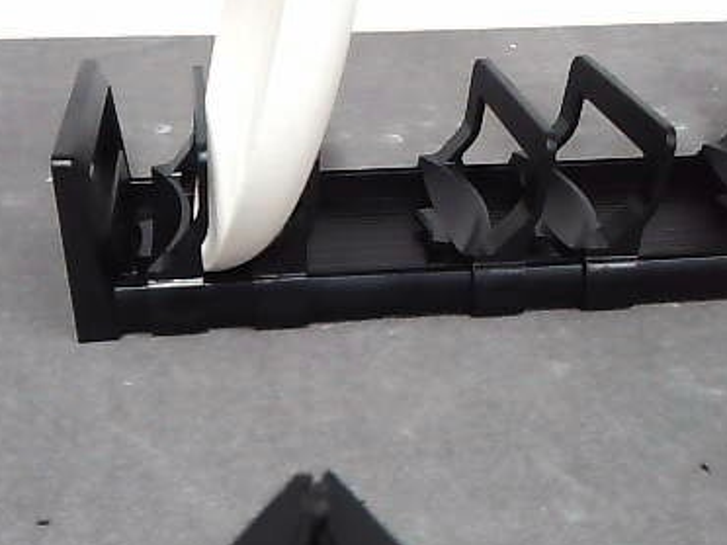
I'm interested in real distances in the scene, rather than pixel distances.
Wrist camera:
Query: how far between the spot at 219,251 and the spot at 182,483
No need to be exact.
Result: Best guess: 9 cm.
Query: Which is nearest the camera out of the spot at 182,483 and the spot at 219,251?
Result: The spot at 182,483 is closest.
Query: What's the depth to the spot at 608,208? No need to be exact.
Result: It's roughly 46 cm from the lens.
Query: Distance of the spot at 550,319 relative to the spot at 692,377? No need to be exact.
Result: I'd say 6 cm.
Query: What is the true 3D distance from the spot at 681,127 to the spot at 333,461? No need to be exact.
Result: About 38 cm.
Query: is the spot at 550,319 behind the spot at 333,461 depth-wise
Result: Yes.
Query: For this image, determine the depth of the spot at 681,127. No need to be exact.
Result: Estimated at 57 cm.
